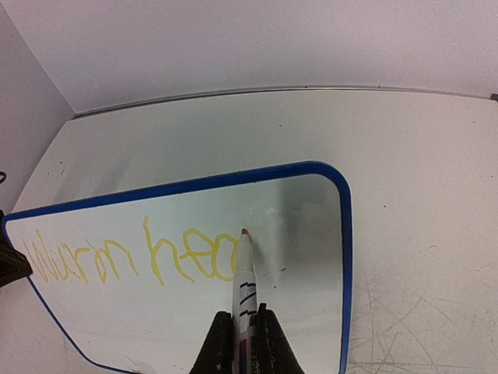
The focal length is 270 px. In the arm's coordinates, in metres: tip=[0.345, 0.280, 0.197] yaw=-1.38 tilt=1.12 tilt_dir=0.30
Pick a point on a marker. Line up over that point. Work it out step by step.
Marker: pixel (245, 280)
Going straight down, the gripper lands at: (288, 344)
Offset right in the image: about -0.002 m
Offset up in the image: about 0.017 m
Image right, in the arm's axes = (cos(yaw), sin(yaw)) = (cos(-1.38), sin(-1.38)) = (0.190, -0.982)
Image up, in the arm's axes = (-sin(yaw), cos(yaw)) = (0.982, 0.190)
Move = offset right * image right + offset up * image up = -0.002 * (0.190, -0.982) + 0.017 * (0.982, 0.190) = (0.016, 0.005) m
Goal = tip + move = (0.345, 0.280) + (0.016, 0.005) = (0.361, 0.285) m
Distance to move = sqrt(0.016^2 + 0.005^2) = 0.017 m
Already lined up (within 0.02 m)? 0.017 < 0.02, so yes
